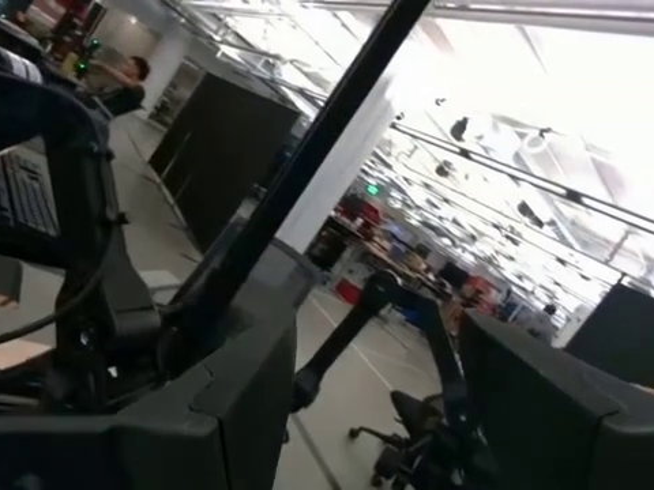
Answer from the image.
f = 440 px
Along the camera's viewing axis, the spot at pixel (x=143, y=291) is 0.40 m out.
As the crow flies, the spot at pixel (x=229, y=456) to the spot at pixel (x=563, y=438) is 0.05 m.
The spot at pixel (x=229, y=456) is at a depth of 0.06 m.
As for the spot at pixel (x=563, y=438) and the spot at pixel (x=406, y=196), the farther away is the spot at pixel (x=406, y=196).
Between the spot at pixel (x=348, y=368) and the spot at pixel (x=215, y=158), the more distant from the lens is the spot at pixel (x=215, y=158).
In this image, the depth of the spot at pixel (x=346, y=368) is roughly 4.05 m.
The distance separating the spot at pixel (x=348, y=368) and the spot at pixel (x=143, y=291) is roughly 3.85 m.
